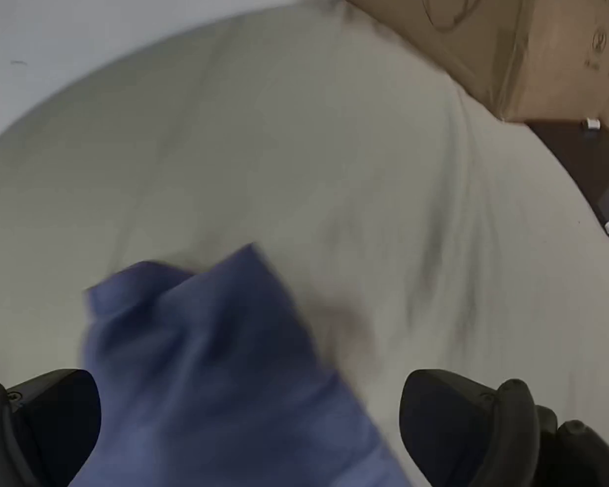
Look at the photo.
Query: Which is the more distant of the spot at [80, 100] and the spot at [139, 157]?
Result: spot at [80, 100]
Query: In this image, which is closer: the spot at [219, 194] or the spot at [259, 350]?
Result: spot at [259, 350]
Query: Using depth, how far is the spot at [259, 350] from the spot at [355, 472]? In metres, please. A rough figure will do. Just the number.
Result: 0.09
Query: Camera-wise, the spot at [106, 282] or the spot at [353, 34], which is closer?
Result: spot at [106, 282]
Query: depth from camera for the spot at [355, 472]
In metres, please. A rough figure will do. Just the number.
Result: 0.11
